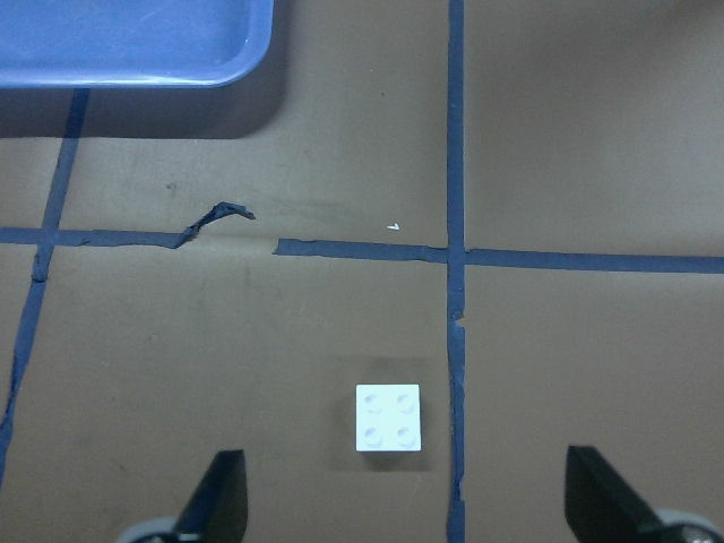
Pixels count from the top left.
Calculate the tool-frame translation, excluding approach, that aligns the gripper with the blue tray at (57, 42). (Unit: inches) 8.4in to the left, 7.4in up
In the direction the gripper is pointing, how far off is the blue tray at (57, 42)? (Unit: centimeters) 20.5cm
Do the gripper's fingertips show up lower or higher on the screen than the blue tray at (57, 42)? lower
